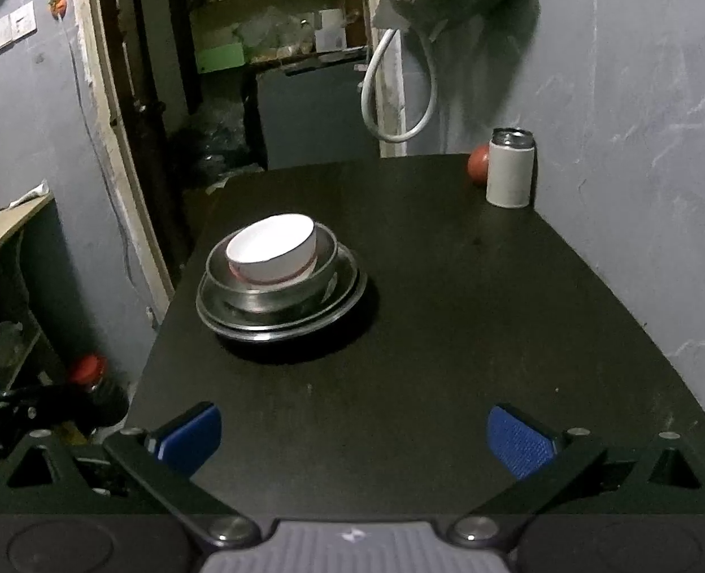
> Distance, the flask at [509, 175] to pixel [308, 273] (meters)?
0.34m
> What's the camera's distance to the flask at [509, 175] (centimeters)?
55cm
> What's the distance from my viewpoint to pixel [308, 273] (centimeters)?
38cm
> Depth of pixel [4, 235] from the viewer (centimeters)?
77cm
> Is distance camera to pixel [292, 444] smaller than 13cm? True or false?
False
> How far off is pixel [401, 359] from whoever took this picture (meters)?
0.35m
